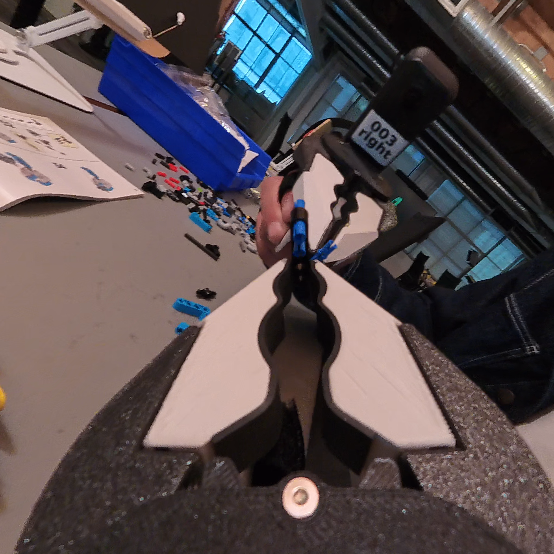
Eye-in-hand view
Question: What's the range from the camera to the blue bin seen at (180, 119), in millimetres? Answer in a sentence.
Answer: Measured from the camera, the blue bin seen at (180, 119) is 586 mm away.

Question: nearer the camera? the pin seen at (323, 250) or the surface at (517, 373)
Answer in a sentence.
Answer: Measured from the camera, the closer of the pin seen at (323, 250) and the surface at (517, 373) is the pin seen at (323, 250).

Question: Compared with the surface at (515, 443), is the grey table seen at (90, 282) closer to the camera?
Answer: Nope.

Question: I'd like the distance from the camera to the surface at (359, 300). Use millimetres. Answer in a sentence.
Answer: The surface at (359, 300) sits 103 mm from the camera.

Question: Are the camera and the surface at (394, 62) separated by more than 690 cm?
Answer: Nope.

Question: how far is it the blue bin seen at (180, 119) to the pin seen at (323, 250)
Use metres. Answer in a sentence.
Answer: The actual distance between the blue bin seen at (180, 119) and the pin seen at (323, 250) is close to 0.542 m.

